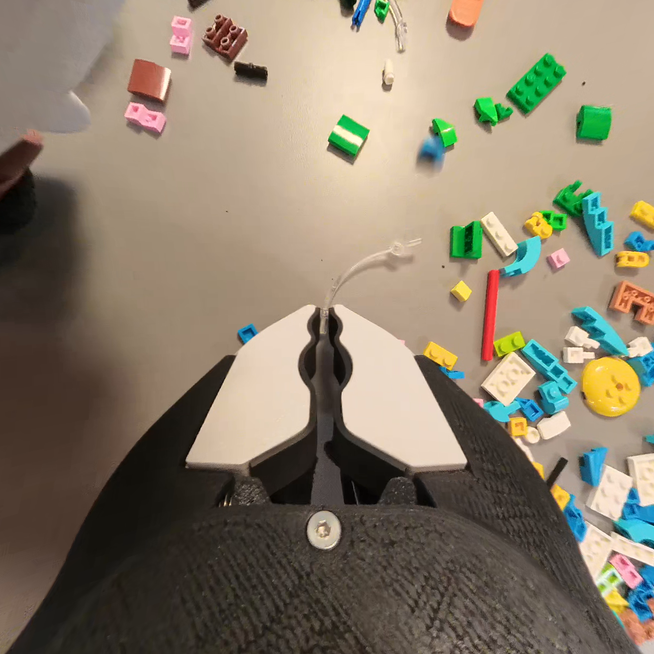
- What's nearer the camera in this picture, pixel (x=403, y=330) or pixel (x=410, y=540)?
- Pixel (x=410, y=540).
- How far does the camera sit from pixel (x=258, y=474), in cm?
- 6.5 cm.
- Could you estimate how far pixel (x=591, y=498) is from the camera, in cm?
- 15.3 cm.
